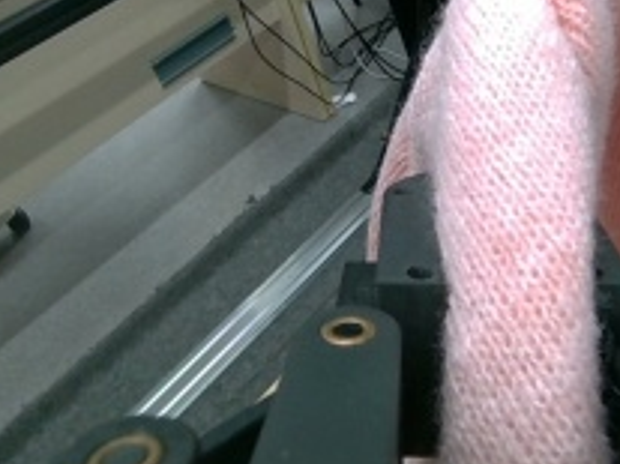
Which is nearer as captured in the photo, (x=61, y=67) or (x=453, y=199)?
(x=453, y=199)

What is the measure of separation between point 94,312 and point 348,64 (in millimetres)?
984

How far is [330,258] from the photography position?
1.409m

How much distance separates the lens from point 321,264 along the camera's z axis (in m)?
1.403

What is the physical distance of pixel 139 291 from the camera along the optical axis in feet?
4.927

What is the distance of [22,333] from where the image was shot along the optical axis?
59.91 inches

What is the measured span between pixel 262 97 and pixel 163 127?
1.006 feet

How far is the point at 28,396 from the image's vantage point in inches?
54.89

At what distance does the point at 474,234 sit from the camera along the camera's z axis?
8.0 cm

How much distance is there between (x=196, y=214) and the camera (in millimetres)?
1633

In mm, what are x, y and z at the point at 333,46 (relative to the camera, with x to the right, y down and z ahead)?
(77, -583, 2014)

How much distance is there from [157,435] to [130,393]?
1325 millimetres

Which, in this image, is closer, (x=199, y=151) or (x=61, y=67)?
(x=61, y=67)

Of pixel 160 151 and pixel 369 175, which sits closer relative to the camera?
pixel 369 175

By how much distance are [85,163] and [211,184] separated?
45.5cm

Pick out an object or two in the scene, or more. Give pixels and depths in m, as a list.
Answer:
- pink beanie (555, 166): 0.078 m

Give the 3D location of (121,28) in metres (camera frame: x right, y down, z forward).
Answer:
(-0.364, -0.401, 1.311)

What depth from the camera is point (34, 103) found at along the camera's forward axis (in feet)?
4.133
